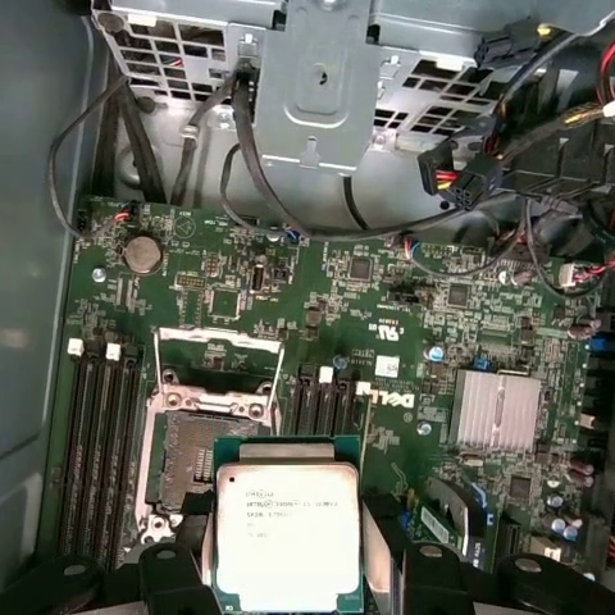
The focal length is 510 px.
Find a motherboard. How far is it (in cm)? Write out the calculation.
Position in the image: (364, 355)
Endpoints: (58, 377), (585, 436)
Apparent size = √((585 - 58)² + (436 - 377)²) = 530 px
True size ≈ 30.5 cm
Depth = focal length × true size / apparent size = 510 × 30.5 / 530 = 29.3 cm
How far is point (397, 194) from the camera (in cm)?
30.3
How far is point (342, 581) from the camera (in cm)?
14.2
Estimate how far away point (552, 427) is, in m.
0.293
